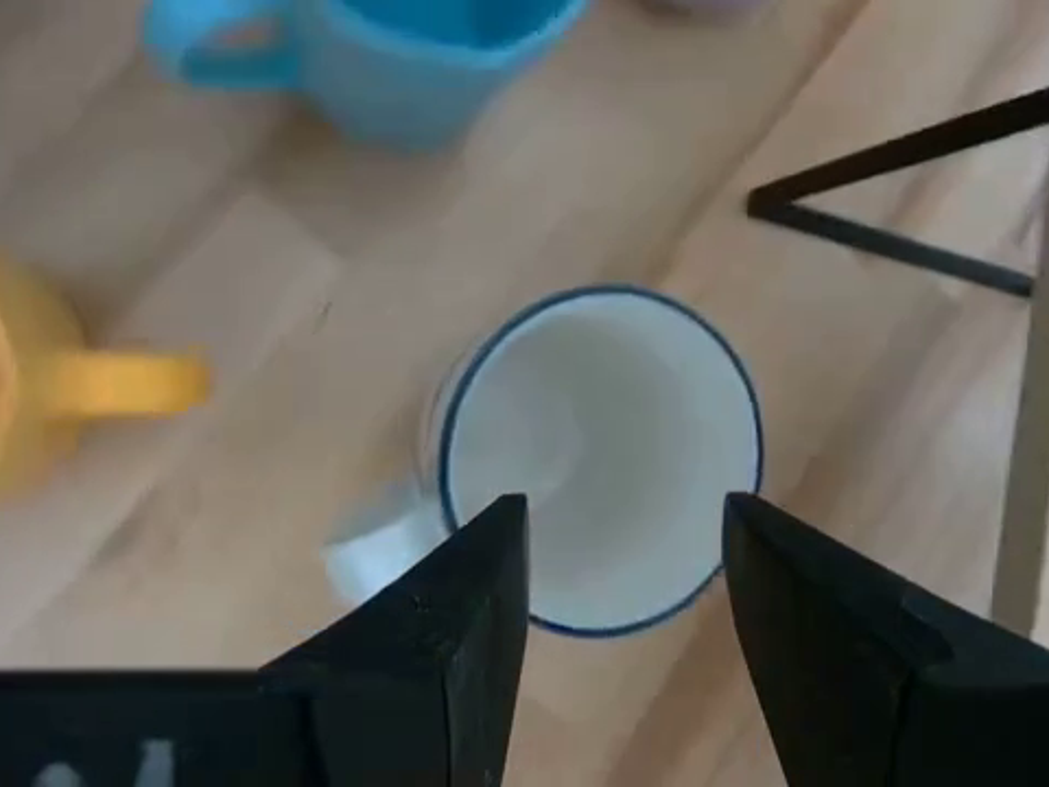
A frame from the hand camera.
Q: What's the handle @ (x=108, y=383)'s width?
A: 0.013 meters.
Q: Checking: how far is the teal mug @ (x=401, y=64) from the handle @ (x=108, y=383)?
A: 0.100 meters.
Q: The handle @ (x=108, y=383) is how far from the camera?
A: 0.155 meters.
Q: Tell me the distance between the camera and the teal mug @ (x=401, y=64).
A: 0.171 meters.
